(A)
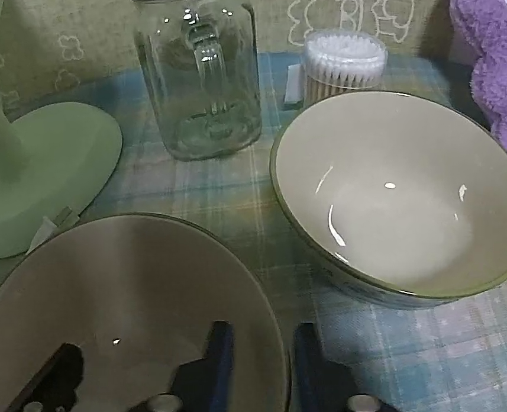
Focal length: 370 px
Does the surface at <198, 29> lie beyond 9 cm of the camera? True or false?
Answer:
true
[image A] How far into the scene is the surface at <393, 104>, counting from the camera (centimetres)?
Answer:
18.7 cm, roughly.
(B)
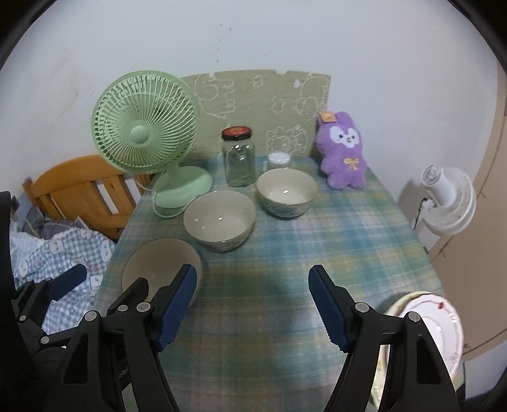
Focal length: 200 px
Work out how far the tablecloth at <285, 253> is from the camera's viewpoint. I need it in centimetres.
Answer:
Somewhere near 34.2 cm.
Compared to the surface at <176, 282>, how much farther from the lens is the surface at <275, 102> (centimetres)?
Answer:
36.9 cm, approximately.
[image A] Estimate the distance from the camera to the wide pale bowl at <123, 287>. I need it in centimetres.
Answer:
15.5 cm.
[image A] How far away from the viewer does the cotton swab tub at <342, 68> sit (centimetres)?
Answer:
The cotton swab tub at <342, 68> sits about 21.3 cm away.
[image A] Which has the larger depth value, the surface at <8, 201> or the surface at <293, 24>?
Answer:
The surface at <293, 24>.
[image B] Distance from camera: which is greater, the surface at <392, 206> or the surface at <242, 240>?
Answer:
The surface at <392, 206> is farther.
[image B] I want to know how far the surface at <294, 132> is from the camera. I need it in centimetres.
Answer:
The surface at <294, 132> sits about 52.5 cm away.
